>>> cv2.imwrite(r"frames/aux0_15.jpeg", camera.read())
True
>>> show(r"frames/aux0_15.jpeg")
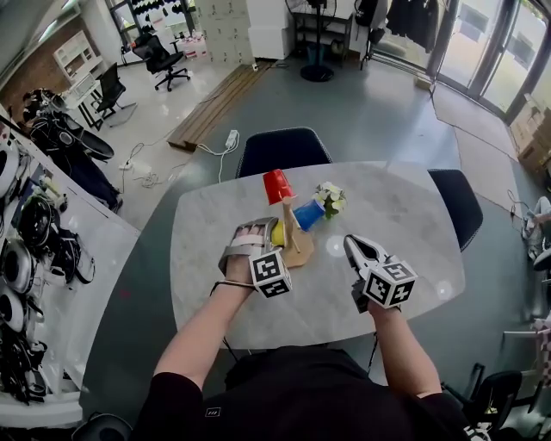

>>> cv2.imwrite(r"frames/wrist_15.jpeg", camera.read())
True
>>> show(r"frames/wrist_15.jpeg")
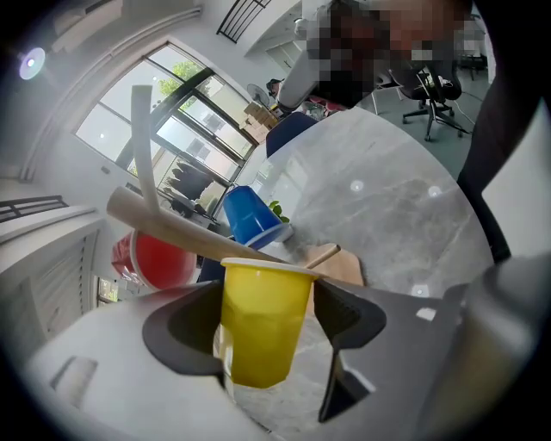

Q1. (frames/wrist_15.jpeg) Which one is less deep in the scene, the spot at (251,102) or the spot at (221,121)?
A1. spot at (251,102)

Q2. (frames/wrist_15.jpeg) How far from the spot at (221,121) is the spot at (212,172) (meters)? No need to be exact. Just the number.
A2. 1.5

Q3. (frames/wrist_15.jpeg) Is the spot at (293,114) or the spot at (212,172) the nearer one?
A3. spot at (293,114)

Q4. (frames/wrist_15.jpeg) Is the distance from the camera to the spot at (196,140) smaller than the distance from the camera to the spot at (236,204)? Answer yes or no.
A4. no

